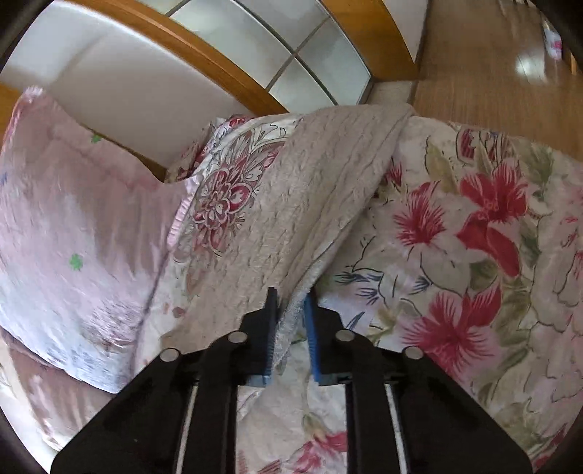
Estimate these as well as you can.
bedspread (x, y) = (456, 237)
the surface at (184, 296) depth value (inches) = 8.8
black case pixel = not in this picture
